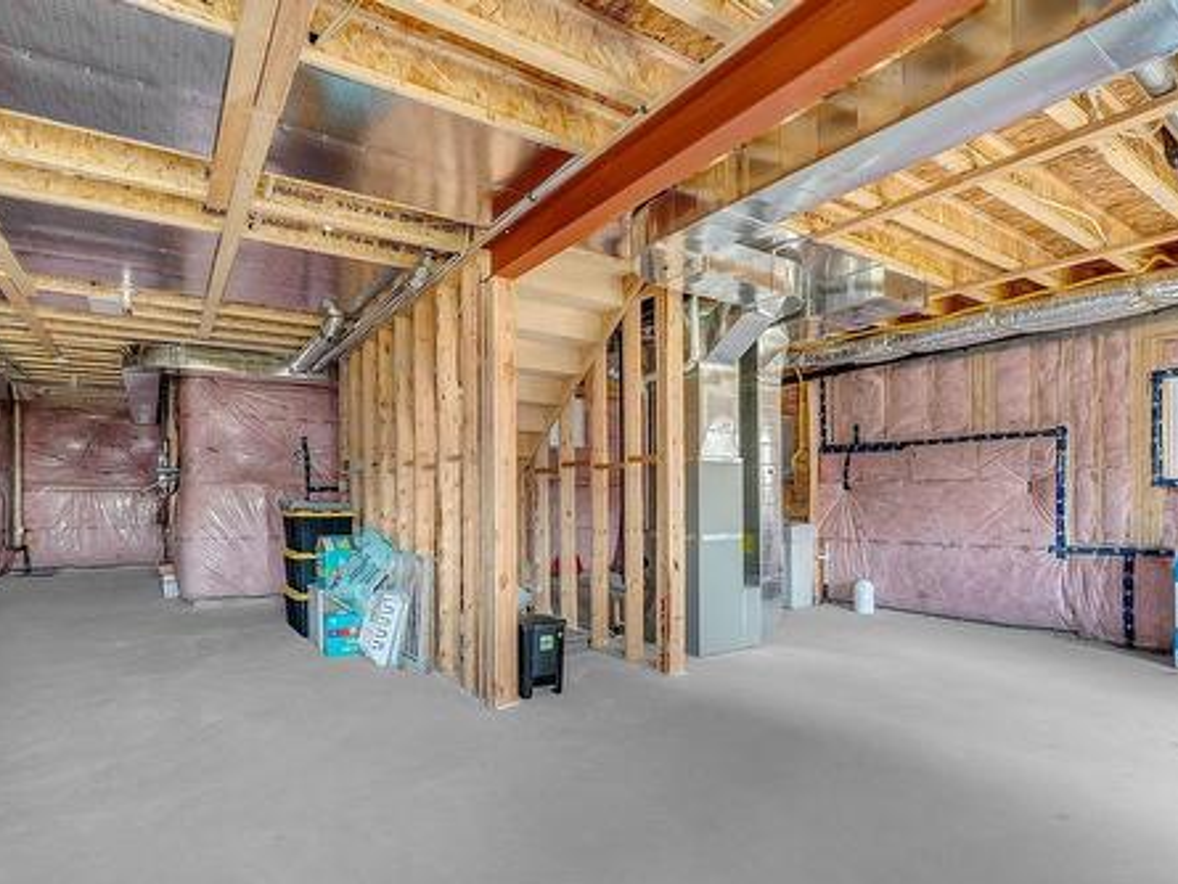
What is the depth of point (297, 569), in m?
5.250
